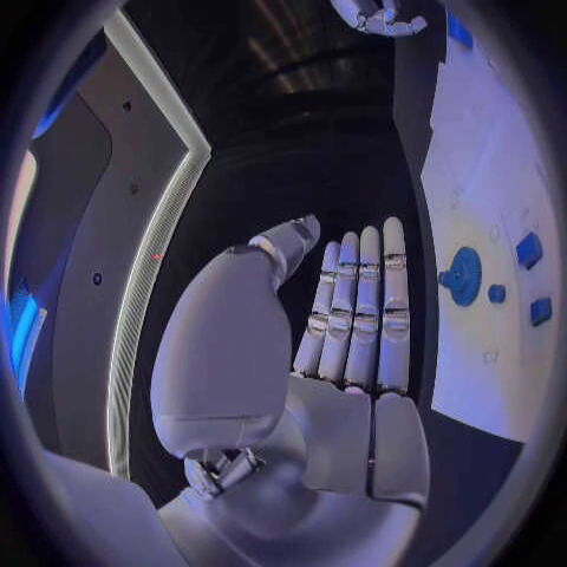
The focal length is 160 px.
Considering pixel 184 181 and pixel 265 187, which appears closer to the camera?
pixel 265 187

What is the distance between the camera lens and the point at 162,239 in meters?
1.143

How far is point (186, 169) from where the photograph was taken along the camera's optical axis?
1.194 m

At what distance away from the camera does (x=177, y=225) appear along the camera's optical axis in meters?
1.189

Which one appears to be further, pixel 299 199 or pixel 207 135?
pixel 207 135

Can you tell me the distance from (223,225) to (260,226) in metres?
0.279

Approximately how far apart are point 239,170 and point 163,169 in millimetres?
820

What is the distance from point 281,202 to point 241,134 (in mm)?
901

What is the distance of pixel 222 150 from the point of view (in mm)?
1224

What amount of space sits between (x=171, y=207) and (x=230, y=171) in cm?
64.7

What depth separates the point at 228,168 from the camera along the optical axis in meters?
1.061

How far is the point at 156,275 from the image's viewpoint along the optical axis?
113.8 cm

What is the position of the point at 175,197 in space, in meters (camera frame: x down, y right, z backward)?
(-0.630, -1.009, -1.173)

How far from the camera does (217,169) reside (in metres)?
1.136

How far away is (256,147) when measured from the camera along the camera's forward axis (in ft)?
3.248

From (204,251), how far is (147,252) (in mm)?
725

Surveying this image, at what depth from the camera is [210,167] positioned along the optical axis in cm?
121.7

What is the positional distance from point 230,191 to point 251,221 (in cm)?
32.8

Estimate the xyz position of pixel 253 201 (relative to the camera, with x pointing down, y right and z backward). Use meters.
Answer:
(-0.368, -0.182, -0.833)

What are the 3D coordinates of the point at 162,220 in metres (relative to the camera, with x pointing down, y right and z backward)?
(-0.452, -1.094, -1.122)

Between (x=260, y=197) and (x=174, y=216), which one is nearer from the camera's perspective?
(x=260, y=197)
